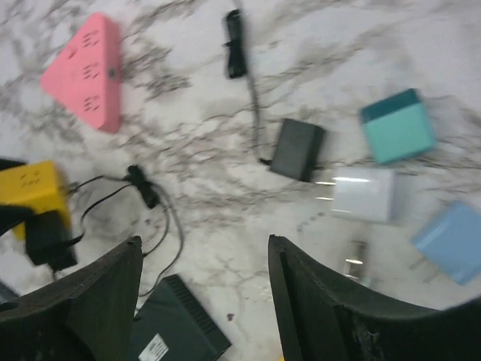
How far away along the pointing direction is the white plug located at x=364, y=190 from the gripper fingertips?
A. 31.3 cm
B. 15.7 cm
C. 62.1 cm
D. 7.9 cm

D

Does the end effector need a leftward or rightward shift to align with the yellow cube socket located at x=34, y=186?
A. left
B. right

A

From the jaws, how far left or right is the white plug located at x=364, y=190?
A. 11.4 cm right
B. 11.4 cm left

A

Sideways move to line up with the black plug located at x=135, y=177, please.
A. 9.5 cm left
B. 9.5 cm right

A

